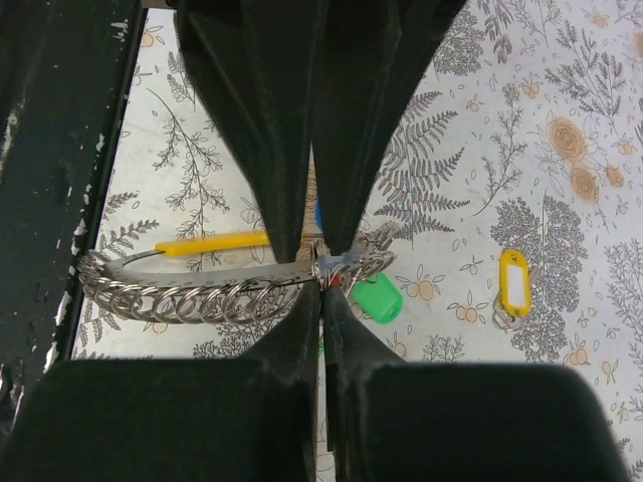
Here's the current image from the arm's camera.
### Between the green tag located at (376, 293) and the yellow tag located at (514, 268), which has the larger pixel column number, counting from the image's left edge: the yellow tag located at (514, 268) or the green tag located at (376, 293)?
the yellow tag

### Horizontally in the camera view, the space between the green tag located at (376, 293) and the yellow tag located at (514, 268) lies on which side of the yellow tag located at (514, 268), right or left?
left

